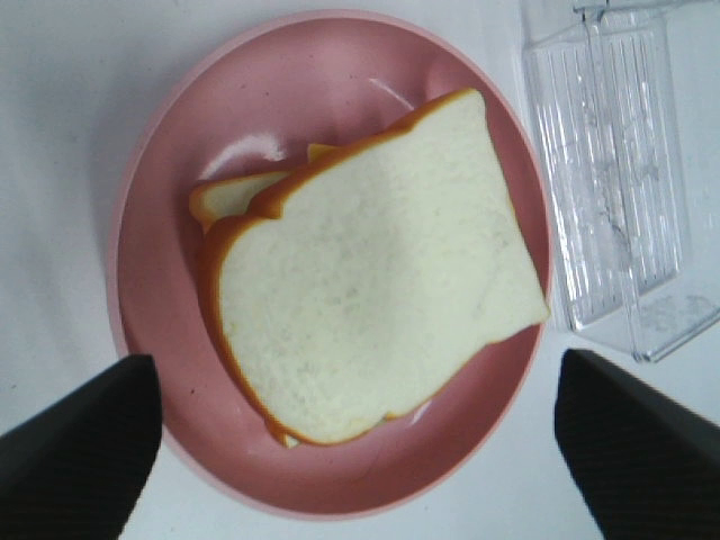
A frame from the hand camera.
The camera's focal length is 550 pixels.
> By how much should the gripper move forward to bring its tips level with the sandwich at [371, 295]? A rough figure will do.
8 centimeters.
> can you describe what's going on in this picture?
it's a view from above of a round dish on a pale surface, holding what looks like a sandwich made with sliced white bread. a clear plastic container with ridges sits at the upper right. two dark, blurry gripper tips poke in from the lower left and lower right.
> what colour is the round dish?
dusty pink
